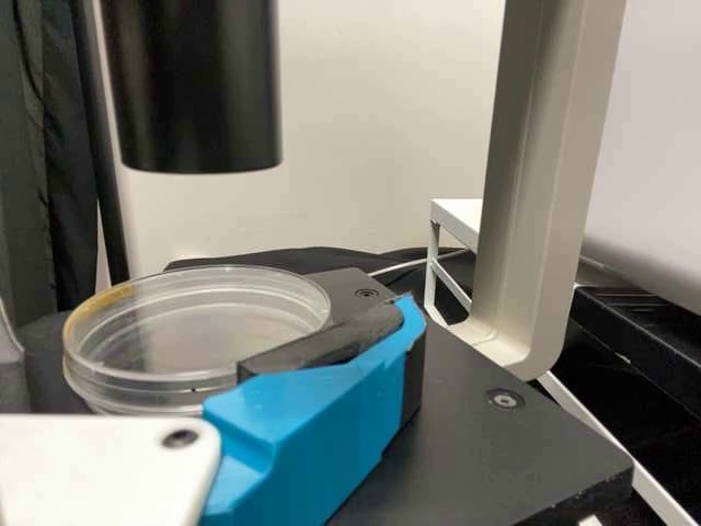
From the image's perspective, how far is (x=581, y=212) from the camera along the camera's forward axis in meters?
0.202

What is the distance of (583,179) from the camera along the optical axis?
7.74 inches

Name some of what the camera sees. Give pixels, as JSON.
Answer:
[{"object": "petri dish", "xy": [164, 318]}]

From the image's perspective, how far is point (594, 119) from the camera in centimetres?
18.8

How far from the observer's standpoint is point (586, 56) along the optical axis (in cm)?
17.7

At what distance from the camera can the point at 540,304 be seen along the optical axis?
0.709 feet
